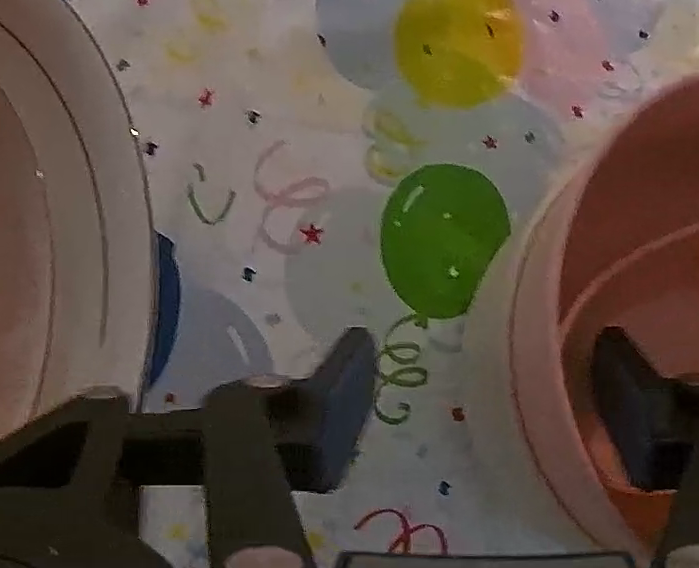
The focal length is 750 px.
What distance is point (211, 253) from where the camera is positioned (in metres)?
0.201

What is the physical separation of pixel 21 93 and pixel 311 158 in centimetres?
8.3

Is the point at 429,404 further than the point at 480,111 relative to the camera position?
No

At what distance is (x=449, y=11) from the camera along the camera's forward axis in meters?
0.228

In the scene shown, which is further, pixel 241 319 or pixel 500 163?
pixel 500 163

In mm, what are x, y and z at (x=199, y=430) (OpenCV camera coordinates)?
(-19, 18, 91)

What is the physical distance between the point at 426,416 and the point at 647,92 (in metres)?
0.133

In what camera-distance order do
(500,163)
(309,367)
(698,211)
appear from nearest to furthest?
1. (698,211)
2. (309,367)
3. (500,163)

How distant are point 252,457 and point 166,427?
1.4 centimetres

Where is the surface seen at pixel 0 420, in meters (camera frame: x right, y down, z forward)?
(-0.075, 0.031, 0.147)

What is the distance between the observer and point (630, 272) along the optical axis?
16.0 centimetres

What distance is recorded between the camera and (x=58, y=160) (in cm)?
17.0

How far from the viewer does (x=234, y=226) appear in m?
0.204

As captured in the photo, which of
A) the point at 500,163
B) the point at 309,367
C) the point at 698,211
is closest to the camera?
the point at 698,211

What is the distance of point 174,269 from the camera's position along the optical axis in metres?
0.198

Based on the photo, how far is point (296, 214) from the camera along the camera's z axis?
0.679 feet

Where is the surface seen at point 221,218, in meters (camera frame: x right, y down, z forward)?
(-0.035, -0.017, 0.203)

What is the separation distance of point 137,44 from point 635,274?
0.154 meters

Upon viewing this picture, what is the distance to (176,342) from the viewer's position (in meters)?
0.194

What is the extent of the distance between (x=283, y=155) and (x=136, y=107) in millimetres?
45

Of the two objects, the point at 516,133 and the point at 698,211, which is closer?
the point at 698,211

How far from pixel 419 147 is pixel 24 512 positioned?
0.169 metres

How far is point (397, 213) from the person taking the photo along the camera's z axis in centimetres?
21.1
